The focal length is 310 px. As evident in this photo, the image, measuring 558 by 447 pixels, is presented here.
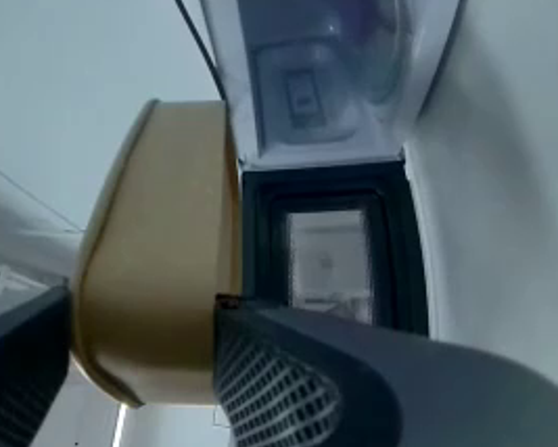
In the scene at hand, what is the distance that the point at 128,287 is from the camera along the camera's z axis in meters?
0.097

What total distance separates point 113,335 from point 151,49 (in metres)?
0.760

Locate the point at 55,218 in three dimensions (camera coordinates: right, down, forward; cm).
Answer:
(-142.8, 3.4, 173.9)

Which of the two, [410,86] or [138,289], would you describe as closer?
[138,289]

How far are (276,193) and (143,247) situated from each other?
39.8 cm

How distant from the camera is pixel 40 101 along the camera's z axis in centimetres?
75.1

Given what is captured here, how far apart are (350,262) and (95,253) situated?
0.423m

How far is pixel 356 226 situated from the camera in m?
0.502

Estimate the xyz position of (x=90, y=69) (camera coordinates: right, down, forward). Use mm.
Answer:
(-488, -412, 678)

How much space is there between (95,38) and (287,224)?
2.067 ft

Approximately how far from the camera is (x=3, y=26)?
0.468 meters

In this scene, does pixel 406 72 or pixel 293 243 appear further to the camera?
pixel 293 243

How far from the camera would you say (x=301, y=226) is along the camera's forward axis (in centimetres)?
49.0

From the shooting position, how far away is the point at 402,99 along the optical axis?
1.460ft

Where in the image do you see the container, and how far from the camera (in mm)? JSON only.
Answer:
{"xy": [159, 237], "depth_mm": 104}

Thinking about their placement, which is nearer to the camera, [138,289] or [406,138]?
[138,289]

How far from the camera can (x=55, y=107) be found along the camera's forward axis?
0.790 meters

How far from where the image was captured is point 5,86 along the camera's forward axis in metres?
0.659
